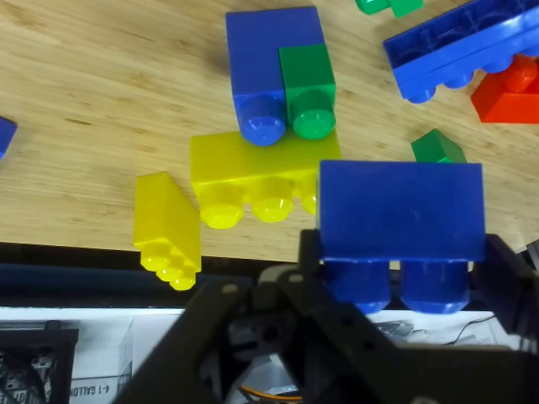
which farther the green brick at x=309, y=82 vs the solid blue block at x=399, y=208	green brick
the green brick at x=309, y=82 grasp width (m)	0.03
the solid blue block at x=399, y=208 width across (m)	0.04
the green brick at x=309, y=82 length (m)	0.06
